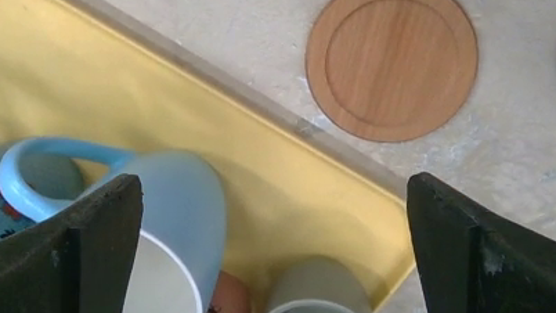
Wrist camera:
The distance from the fingertips to the dark wooden coaster at [393, 42] is 16.0 cm.
